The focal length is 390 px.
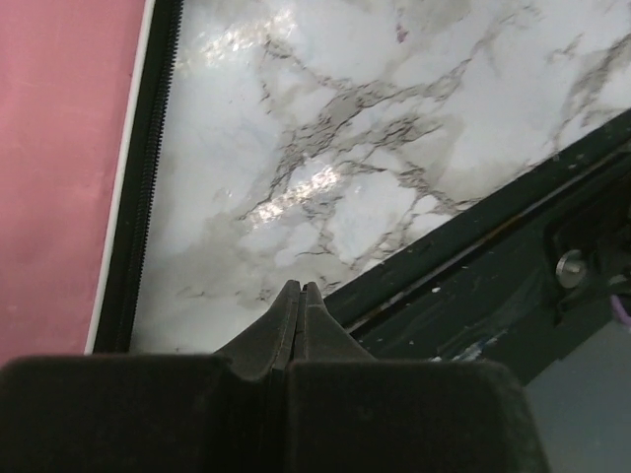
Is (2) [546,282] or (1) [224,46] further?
(2) [546,282]

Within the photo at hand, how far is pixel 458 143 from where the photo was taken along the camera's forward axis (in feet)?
0.746

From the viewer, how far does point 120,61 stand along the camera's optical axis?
0.498ft

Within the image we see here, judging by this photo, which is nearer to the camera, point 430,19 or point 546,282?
point 430,19

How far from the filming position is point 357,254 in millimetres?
215

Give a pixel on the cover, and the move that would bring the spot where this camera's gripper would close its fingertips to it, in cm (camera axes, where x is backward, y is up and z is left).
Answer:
(58, 168), offset (-0.1, 4.8, 9.6)

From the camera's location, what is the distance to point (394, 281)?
0.230 metres

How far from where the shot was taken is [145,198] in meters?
0.158

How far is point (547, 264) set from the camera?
28.0cm

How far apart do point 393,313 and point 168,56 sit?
0.587 feet

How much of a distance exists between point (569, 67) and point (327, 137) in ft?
0.596

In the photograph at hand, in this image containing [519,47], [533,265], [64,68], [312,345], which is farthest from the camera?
[533,265]

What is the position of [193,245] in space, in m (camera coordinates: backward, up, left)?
(-0.178, -0.002, 0.057)

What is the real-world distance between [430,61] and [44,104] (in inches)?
7.19

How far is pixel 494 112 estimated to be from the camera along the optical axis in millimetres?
234

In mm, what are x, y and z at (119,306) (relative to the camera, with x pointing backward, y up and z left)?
(-161, -28, 83)

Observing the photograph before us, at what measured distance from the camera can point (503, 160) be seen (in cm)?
24.4

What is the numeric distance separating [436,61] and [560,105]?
10.7 cm
